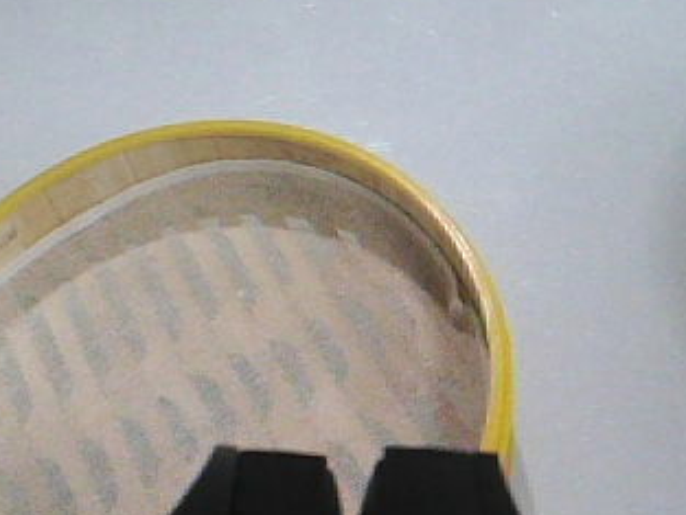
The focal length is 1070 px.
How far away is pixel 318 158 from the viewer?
42.3cm

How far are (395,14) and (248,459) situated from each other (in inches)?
17.61

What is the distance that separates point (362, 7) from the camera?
1.772 feet

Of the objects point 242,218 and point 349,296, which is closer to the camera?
point 349,296

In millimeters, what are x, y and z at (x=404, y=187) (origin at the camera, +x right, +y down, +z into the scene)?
(23, -26, 399)

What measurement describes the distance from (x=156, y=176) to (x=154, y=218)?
0.70 inches

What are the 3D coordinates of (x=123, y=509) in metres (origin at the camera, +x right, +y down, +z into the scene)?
(-0.078, 0.090, 0.383)

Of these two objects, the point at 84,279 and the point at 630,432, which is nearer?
the point at 630,432

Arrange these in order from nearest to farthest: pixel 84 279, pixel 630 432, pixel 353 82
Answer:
pixel 630 432, pixel 84 279, pixel 353 82

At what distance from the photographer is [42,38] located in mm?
553

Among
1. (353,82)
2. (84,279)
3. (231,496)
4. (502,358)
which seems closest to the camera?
(231,496)

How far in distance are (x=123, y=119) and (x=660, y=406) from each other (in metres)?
0.280

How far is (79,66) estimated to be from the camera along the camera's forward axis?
540 mm

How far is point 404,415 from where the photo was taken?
0.389m

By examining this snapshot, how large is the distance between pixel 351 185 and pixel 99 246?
10.8 cm

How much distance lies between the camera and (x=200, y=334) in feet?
1.379

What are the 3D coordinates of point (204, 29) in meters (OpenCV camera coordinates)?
(-0.069, -0.114, 0.544)

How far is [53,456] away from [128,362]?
0.147ft

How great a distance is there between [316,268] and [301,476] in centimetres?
32.2

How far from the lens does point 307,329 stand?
0.416 metres

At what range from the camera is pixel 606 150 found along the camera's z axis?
1.555 ft

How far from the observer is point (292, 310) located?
1.385 ft

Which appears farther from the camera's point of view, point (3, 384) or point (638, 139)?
point (638, 139)
